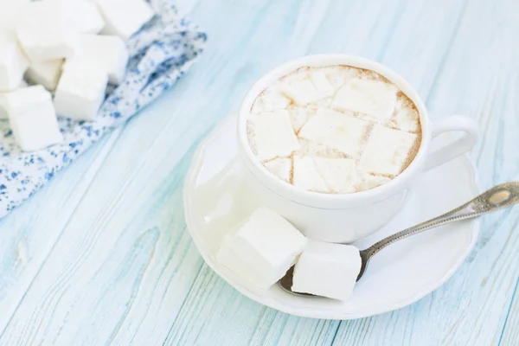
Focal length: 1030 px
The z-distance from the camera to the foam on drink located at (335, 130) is 499 mm.
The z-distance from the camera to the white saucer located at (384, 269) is 503 mm.
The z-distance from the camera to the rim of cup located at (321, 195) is 470 mm.
